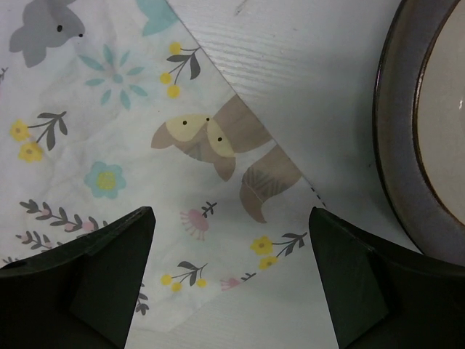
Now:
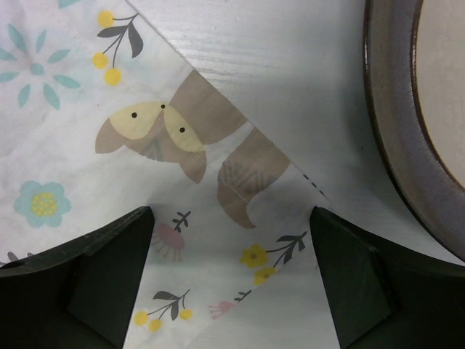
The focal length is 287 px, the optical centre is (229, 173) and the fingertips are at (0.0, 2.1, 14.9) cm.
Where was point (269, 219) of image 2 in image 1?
[278, 218]
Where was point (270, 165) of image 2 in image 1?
[285, 175]
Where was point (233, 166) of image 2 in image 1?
[255, 172]
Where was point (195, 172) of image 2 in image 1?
[225, 173]
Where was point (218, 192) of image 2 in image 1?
[241, 191]
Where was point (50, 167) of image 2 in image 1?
[115, 153]
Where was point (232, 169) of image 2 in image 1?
[255, 175]
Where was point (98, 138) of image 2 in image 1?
[154, 136]
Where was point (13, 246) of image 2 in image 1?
[79, 210]
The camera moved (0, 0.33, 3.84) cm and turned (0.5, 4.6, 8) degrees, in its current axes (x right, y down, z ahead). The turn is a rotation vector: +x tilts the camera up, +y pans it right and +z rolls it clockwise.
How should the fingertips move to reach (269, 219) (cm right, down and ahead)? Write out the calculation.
Same point in image 1: (278, 218)
Lens distortion: small
Without the rotation = (278, 218) rotated by (-0.5, -4.6, -8) degrees = (261, 214)
Parallax in x = 261 - 269 = -8 px, too small to triangulate
Depth by eye: about 15.0 cm
Right of the camera = (x - centre x) * depth / focal length = (269 - 229) * 15.0 / 287 = 2.1 cm
Down from the camera = (y - centre y) * depth / focal length = (219 - 173) * 15.0 / 287 = 2.4 cm
Offset = (right, down, depth) - fingertips = (2.1, 2.4, 15.0) - (0.0, 2.1, 14.9) = (2.1, 0.3, 0.1) cm
Between the fingers? maybe
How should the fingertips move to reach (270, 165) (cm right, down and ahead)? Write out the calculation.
Same point in image 1: (285, 175)
Lens distortion: small
Without the rotation = (285, 175) rotated by (-0.5, -4.6, -8) degrees = (261, 171)
Parallax in x = 261 - 270 = -9 px, too small to triangulate
Depth by eye: about 14.4 cm
Right of the camera = (x - centre x) * depth / focal length = (270 - 229) * 14.4 / 287 = 2.1 cm
Down from the camera = (y - centre y) * depth / focal length = (165 - 173) * 14.4 / 287 = -0.4 cm
Offset = (right, down, depth) - fingertips = (2.1, -0.4, 14.4) - (0.0, 2.1, 14.9) = (2.1, -2.5, -0.5) cm
Between the fingers? no
